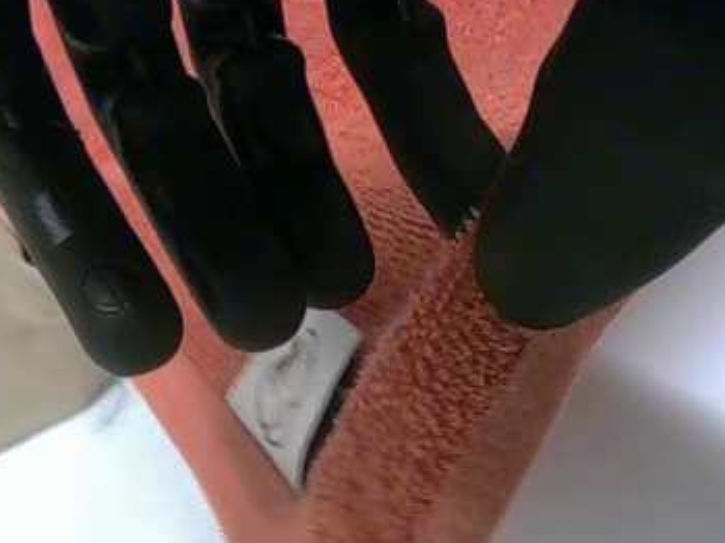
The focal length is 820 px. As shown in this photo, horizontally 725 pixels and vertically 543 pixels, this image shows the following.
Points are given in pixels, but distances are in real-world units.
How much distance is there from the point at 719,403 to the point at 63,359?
0.219 m

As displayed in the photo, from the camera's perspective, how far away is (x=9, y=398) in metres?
0.296

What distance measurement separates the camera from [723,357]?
0.175m

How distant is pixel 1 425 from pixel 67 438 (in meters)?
0.037

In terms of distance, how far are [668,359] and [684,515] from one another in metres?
0.034

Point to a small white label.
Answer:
[295, 392]

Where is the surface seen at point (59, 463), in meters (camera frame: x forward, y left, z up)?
(0.273, 0.105, -0.066)

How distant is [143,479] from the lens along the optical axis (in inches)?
9.92

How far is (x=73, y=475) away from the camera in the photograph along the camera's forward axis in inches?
10.52

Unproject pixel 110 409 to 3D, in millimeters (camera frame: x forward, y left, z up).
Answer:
(272, 86, -47)

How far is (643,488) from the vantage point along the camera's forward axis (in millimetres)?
172

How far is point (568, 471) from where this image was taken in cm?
18.0

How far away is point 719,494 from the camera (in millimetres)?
165

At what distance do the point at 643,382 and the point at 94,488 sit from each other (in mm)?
177

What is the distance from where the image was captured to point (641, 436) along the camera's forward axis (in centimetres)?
17.6
